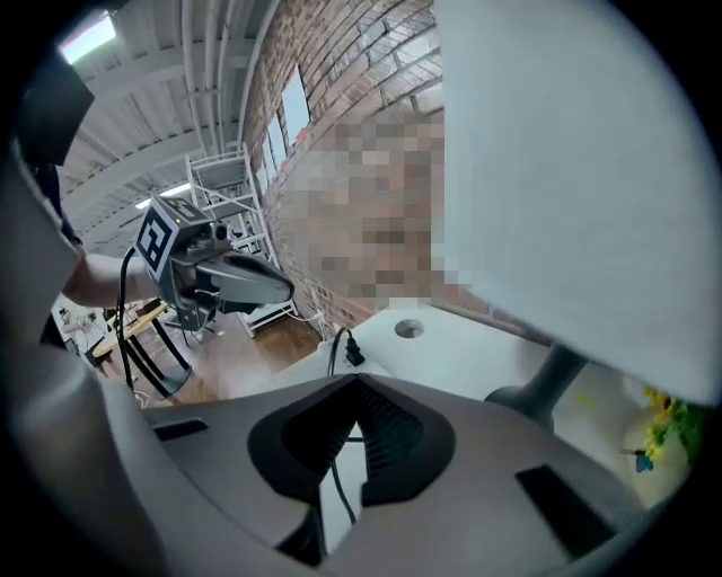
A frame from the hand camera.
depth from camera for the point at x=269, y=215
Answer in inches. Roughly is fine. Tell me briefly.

About 53 inches from the camera.

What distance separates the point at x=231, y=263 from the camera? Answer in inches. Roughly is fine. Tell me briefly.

It's about 7 inches away.

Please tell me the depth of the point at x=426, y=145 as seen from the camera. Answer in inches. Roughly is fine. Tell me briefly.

Estimated at 9 inches.

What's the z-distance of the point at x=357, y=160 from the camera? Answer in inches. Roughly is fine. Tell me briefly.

The depth is 14 inches.

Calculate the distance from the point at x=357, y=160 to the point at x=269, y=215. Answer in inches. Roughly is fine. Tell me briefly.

The distance is about 51 inches.

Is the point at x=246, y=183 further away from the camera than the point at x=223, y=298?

Yep

